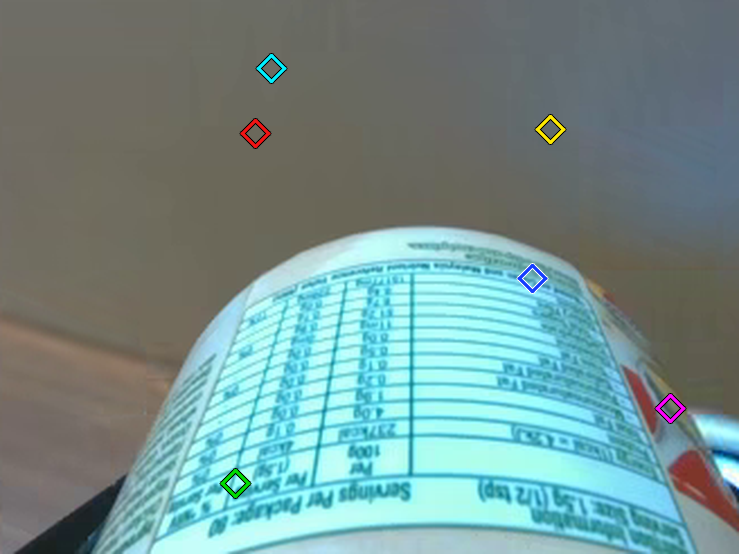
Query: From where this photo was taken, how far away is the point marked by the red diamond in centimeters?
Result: 27.7 cm
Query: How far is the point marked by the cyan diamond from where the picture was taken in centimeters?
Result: 25.8 cm
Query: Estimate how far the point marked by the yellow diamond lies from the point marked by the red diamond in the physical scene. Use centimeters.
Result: 11.3 cm
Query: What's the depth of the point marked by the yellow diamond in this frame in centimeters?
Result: 22.2 cm
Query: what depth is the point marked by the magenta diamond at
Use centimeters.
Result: 7.8 cm
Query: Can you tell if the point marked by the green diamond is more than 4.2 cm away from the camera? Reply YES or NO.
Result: YES
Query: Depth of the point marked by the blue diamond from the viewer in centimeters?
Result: 8.7 cm
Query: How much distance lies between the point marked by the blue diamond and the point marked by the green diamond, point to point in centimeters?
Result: 4.2 cm
